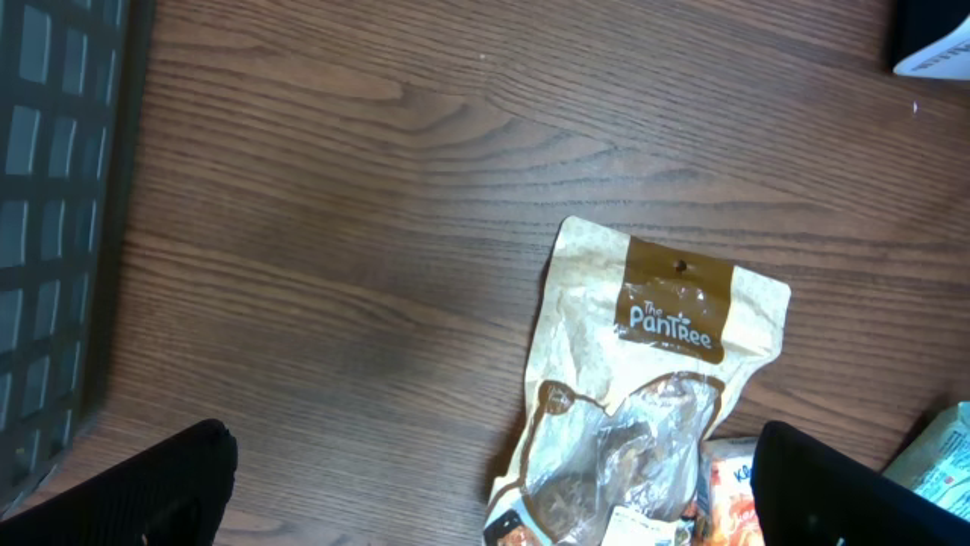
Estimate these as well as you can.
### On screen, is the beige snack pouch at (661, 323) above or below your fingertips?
Above.

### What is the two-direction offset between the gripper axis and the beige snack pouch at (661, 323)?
Right: 10.2 cm; down: 8.0 cm.

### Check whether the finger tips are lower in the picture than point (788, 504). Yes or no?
No.

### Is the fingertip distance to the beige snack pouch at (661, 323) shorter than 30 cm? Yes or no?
Yes.

